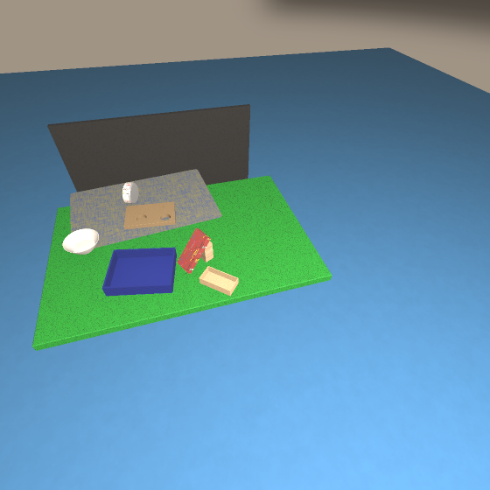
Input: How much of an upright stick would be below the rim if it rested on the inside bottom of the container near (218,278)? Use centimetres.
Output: 2.4 centimeters
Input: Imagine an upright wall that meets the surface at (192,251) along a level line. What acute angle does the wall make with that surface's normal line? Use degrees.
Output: 48 deg
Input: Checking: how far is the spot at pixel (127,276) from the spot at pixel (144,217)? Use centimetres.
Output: 29.4 centimeters
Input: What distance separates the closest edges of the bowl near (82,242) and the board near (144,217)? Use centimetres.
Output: 9.5 centimeters
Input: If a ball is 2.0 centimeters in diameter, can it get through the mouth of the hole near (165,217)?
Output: yes
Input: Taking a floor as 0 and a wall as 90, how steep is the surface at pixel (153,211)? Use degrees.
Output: 0 deg
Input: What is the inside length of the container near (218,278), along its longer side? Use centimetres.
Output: 10.8 centimeters
